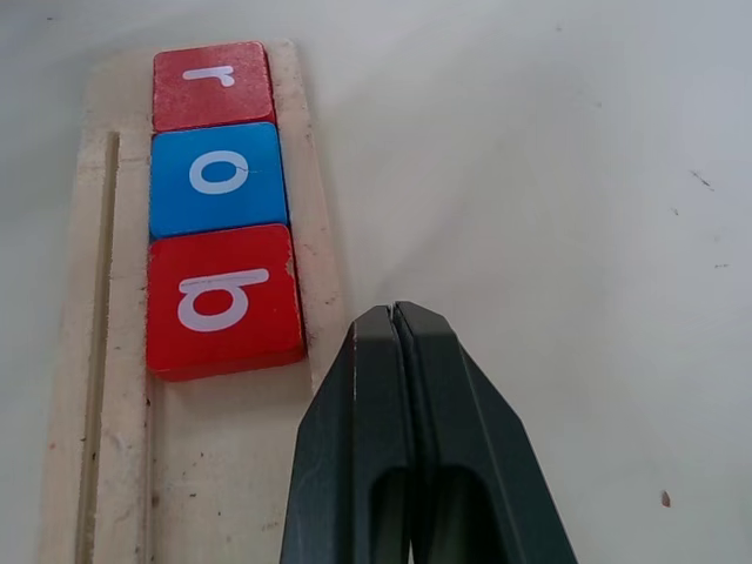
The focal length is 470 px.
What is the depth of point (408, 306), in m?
0.097
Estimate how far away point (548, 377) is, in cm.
10.8
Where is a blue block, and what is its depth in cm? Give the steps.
Position in the image: (217, 179)
Edge pixels: (151, 186), (280, 172)
Size in the image = sqrt((280 - 151)^2 + (186 - 172)^2) = 130 px
True size ≈ 3.2 cm
Distance from the camera = focal length * true size / size in the image = 470 * 3.2 / 130 = 11.6 cm
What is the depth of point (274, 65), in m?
0.141
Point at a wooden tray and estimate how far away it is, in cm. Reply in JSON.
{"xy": [166, 472], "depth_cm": 9.3}
